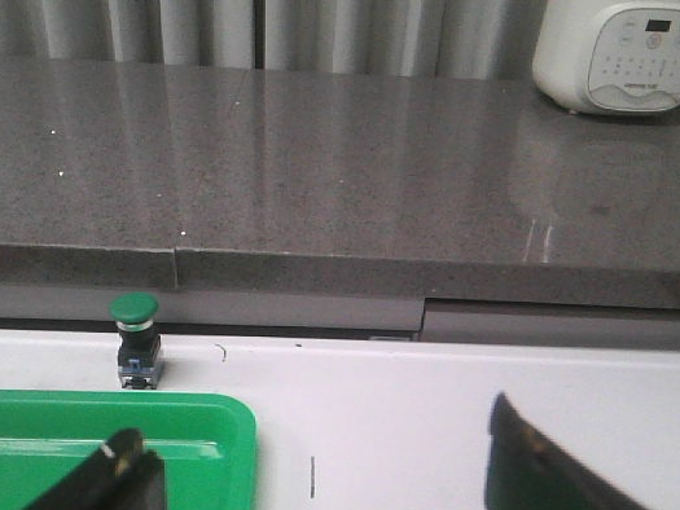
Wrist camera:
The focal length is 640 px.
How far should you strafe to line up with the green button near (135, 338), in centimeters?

About 14.4 centimeters left.

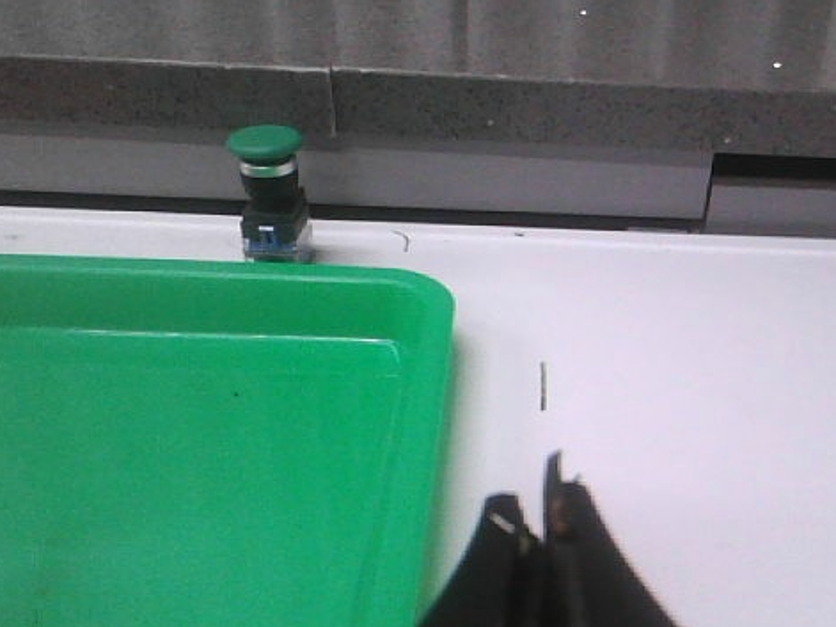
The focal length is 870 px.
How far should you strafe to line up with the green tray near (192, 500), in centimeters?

About 12.9 centimeters left.

